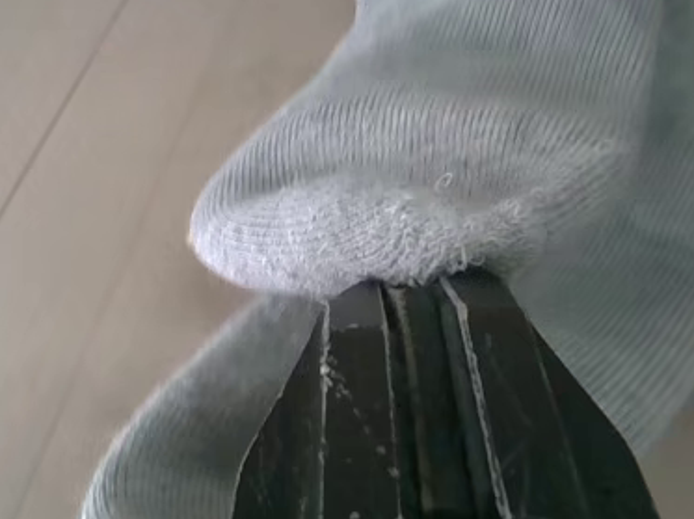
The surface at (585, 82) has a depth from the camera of 12.6 cm.
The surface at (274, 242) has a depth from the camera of 10.5 cm.
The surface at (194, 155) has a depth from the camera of 15.5 cm.
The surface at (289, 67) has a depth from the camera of 16.7 cm.
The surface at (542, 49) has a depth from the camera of 13.2 cm.
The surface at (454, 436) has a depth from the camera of 6.4 cm.
